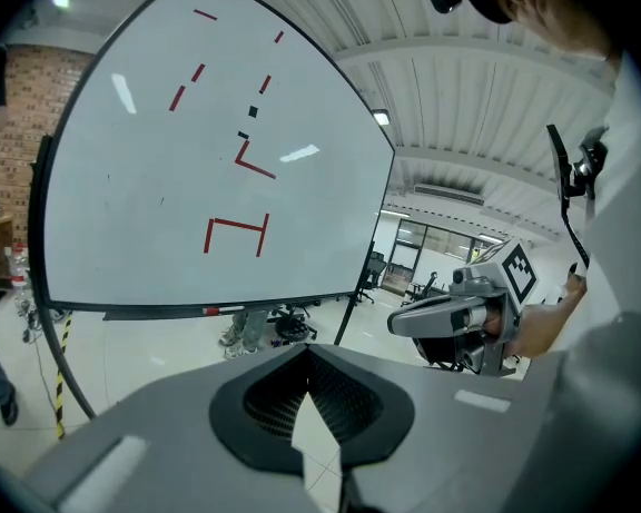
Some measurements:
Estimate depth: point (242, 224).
39.3 cm
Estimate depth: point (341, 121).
53.1 cm
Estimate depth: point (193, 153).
26.2 cm
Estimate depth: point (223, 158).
31.2 cm
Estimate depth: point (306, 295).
65.9 cm
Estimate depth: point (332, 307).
279.9 cm
